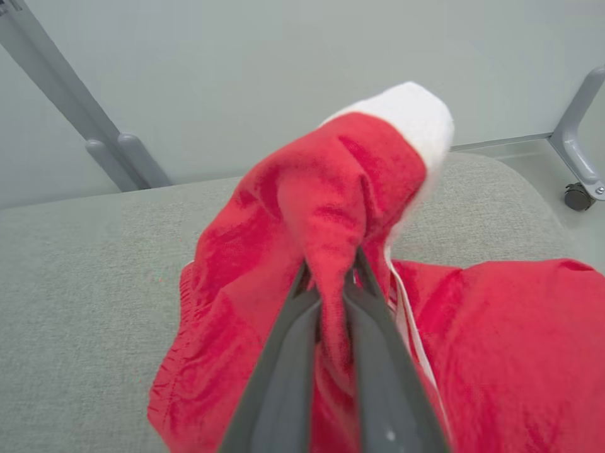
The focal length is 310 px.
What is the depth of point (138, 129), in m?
0.601
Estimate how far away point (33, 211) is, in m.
0.327
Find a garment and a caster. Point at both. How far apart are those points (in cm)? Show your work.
Garment: at (531, 354), depth ≈ 18.7 cm
Caster: at (578, 200), depth ≈ 69.9 cm
Difference in the image plane ≈ 48.7 cm
Depth difference = 69.9 - 18.7 = 51.2 cm
Distance = √(difference in the image plane² + depth difference²) = √(48.7² + 51.2²) = 70.7 cm
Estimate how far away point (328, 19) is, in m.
0.481
